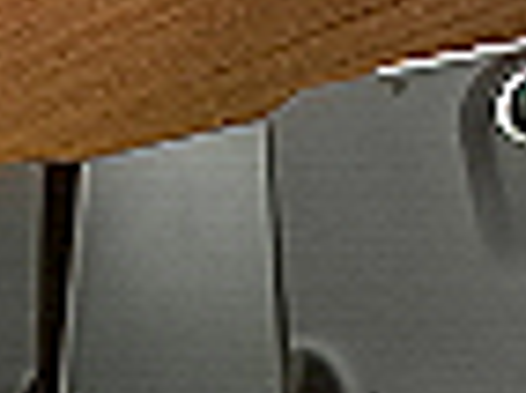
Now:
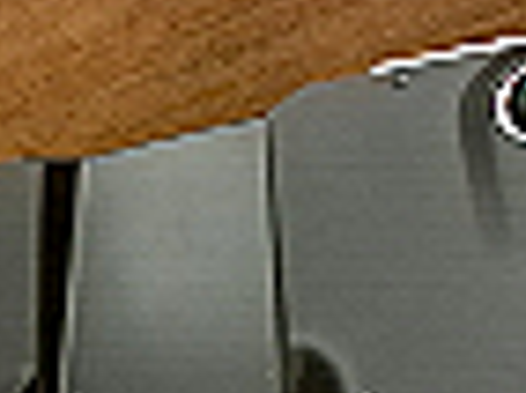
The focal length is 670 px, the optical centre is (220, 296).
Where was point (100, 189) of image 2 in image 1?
[100, 190]
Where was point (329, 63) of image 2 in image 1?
[330, 62]
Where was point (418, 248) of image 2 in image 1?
[419, 251]
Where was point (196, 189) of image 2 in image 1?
[196, 190]
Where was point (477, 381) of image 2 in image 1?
[478, 385]
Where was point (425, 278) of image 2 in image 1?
[426, 280]
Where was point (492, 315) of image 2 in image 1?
[493, 318]
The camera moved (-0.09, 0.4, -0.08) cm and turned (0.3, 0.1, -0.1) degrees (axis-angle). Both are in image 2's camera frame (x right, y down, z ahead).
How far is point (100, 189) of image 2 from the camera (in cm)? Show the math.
Match in image 1: (100, 190)
Lens distortion: small
Without the rotation = (100, 190) rotated by (-0.3, -0.1, 0.1) degrees = (99, 193)
Parallax in y = 193 − 189 = 4 px, too small to triangulate
Estimated depth ≈ 56.9 cm
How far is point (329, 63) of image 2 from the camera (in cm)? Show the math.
Match in image 1: (330, 62)
Lens distortion: small
Without the rotation = (330, 62) rotated by (-0.3, -0.1, 0.1) degrees = (329, 66)
Parallax in y = 66 − 63 = 3 px, too small to triangulate
Estimated depth ≈ 70.6 cm
